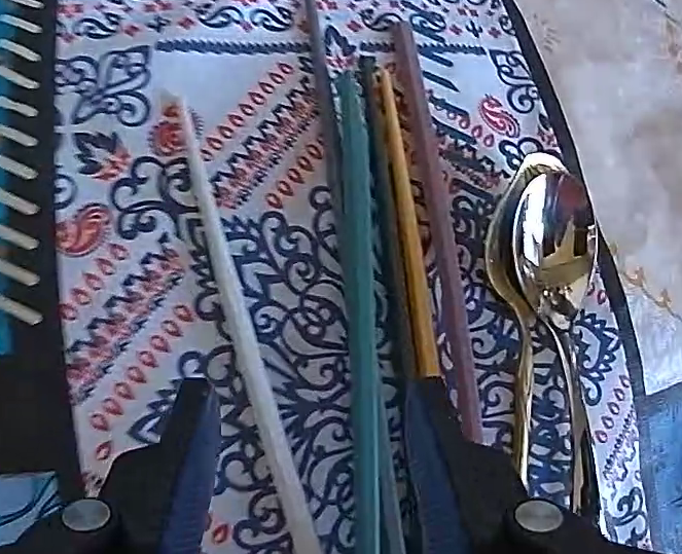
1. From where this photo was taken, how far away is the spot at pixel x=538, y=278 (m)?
0.180 m.
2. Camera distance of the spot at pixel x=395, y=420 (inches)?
6.7 in.
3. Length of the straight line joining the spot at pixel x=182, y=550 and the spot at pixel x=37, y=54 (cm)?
15.1 cm.
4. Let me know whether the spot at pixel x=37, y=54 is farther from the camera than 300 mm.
Nope.
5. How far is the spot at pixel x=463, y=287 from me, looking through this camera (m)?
0.187 m.
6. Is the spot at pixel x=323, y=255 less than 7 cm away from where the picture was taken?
Nope.
